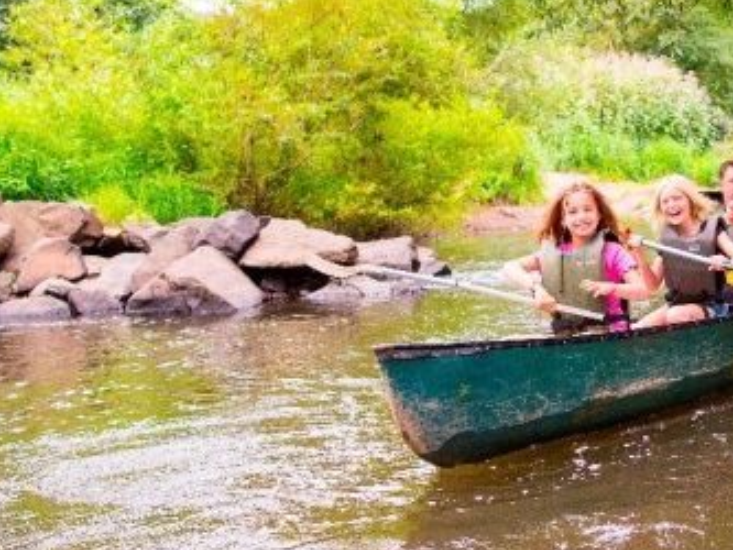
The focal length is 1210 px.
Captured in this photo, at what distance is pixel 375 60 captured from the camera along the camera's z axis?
1558cm

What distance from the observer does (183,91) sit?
15.3 m

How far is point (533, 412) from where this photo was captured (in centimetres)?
562

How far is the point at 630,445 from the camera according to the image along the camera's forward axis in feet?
19.2

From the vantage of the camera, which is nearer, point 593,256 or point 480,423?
point 480,423

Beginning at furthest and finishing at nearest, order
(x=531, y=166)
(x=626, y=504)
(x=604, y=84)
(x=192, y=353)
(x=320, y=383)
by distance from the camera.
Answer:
(x=604, y=84) > (x=531, y=166) > (x=192, y=353) > (x=320, y=383) > (x=626, y=504)

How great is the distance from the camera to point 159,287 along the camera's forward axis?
1248cm

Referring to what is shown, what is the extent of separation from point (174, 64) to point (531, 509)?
11508mm

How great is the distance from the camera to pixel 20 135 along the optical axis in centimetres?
1597

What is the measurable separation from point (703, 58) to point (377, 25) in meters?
18.2

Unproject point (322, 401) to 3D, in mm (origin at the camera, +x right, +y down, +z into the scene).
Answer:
(-250, 768, 7527)

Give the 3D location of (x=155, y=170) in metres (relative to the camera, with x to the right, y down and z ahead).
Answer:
(-2.62, -1.33, 16.10)

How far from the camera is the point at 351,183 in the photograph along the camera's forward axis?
51.4 ft

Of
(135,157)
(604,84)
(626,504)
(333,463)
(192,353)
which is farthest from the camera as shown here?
(604,84)

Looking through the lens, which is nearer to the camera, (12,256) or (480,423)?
(480,423)

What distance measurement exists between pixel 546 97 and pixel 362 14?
10.7m

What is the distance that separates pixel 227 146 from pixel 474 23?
12908 millimetres

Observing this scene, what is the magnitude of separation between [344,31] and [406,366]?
10.8 m

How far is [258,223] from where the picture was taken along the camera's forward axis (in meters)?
13.8

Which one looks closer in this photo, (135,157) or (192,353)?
(192,353)

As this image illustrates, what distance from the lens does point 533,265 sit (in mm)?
6844

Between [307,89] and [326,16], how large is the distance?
1039 millimetres

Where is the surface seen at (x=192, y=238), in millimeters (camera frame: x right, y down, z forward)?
(-1815, -393, 13526)
